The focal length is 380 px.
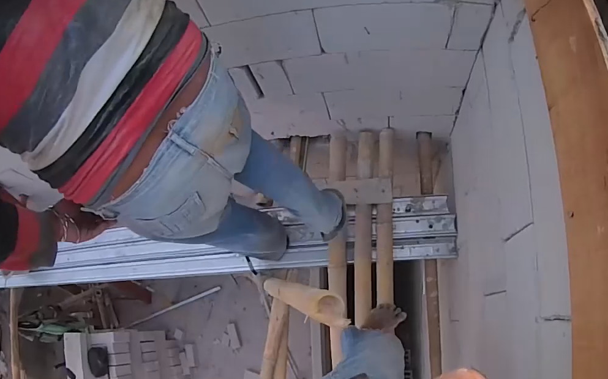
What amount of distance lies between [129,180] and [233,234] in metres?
0.597

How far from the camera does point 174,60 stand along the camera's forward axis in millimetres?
564

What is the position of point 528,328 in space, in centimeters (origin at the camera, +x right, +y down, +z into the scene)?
(42.3, 26.2, 58.8)

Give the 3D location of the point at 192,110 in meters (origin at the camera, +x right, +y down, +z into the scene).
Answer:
(-0.196, -0.138, 0.619)

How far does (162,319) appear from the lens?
127.58 inches

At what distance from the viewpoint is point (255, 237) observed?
4.066 feet

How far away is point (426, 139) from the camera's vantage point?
156.2 cm

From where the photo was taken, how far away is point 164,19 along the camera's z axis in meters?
0.523

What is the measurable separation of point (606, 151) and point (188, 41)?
63.1cm

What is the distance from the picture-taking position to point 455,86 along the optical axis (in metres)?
1.192

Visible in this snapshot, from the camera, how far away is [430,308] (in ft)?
4.434

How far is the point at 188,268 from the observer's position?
64.78 inches

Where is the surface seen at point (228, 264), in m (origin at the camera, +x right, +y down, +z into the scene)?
(-0.328, 0.301, 1.559)

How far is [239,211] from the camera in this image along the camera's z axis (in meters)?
1.135
